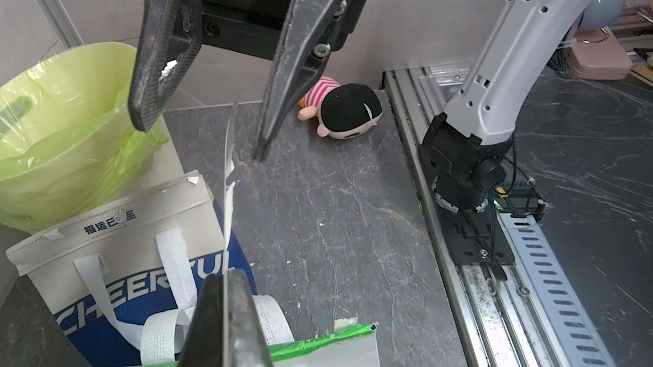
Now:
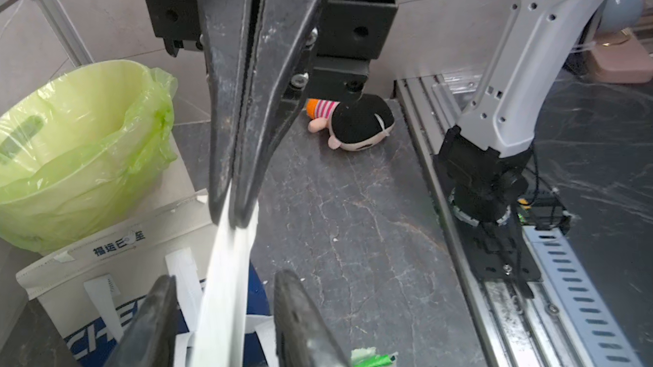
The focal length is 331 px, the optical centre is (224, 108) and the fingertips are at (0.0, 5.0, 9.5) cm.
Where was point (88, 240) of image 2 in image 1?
[79, 218]
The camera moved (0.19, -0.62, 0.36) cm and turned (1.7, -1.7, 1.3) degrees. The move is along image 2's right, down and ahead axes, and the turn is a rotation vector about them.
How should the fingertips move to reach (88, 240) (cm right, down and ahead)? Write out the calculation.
Match in image 1: (79, 218)
Lens distortion: small
Corrected for the turn = (79, 218) rotated by (-1.7, 1.7, -1.3) degrees = (92, 231)
Disparity in y = 231 − 240 = -9 px, too small to triangulate
Estimated depth ≈ 31.6 cm
Right of the camera ≈ -13.0 cm
Down from the camera ≈ 11.8 cm
From the fingertips = (right, down, depth) − fingertips = (-13.0, 11.8, 31.6) − (0.0, 5.0, 9.5) = (-13.0, 6.8, 22.1) cm
Between the fingers? no
